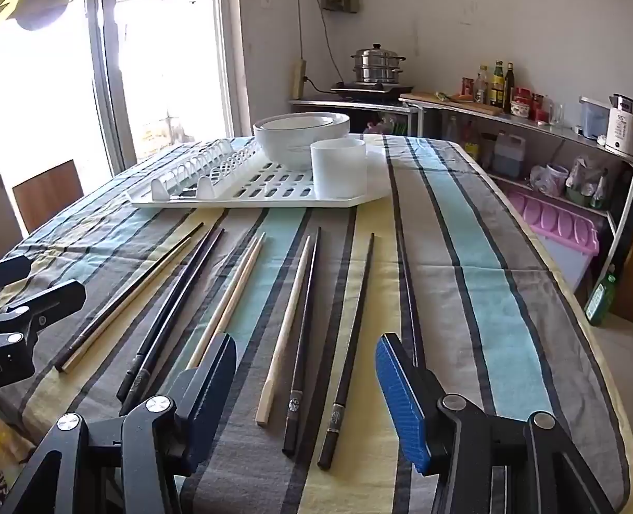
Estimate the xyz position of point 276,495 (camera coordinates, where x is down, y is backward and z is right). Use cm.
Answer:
(11.6, -12.3, -1.8)

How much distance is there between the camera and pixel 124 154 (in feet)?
3.812

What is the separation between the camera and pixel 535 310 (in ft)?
0.721

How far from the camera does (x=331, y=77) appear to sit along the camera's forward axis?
1.781m

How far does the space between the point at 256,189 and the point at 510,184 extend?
4.831 ft

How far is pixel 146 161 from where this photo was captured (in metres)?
0.688

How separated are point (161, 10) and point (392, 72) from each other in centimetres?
164.9

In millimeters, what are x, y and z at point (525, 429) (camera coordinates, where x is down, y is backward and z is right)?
(46, -63, 56)

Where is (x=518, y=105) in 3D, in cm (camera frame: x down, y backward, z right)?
(-72.6, -118.6, 97.7)

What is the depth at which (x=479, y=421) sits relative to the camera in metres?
0.067

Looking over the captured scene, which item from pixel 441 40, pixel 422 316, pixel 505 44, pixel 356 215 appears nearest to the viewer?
pixel 422 316

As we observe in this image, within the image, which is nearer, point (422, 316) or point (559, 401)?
point (559, 401)

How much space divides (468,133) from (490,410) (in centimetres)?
162.9

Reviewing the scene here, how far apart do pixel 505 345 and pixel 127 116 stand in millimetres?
1460

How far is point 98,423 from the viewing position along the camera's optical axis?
6.4cm

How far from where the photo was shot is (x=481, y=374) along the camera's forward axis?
178mm

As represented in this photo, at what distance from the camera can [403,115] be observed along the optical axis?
4.469 ft

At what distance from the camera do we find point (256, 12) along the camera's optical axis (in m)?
1.248

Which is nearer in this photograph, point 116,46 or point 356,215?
point 356,215

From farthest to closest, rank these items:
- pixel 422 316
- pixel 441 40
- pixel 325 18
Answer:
pixel 325 18 > pixel 441 40 > pixel 422 316

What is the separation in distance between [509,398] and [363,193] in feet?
0.926

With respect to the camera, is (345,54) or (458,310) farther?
(345,54)

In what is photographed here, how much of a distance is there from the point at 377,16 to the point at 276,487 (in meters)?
2.111
